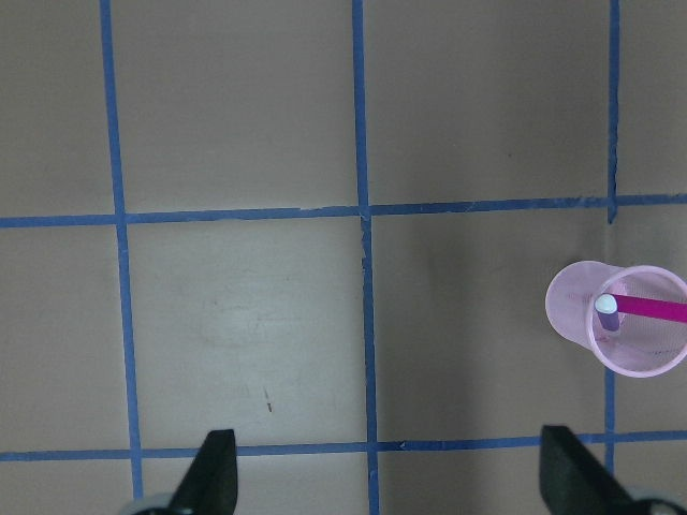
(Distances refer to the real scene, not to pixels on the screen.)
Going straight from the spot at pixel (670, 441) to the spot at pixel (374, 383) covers 0.309 m.
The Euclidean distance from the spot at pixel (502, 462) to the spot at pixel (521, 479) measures 0.026 m.
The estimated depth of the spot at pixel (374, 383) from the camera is 0.501 m.
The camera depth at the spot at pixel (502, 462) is 0.508 m.
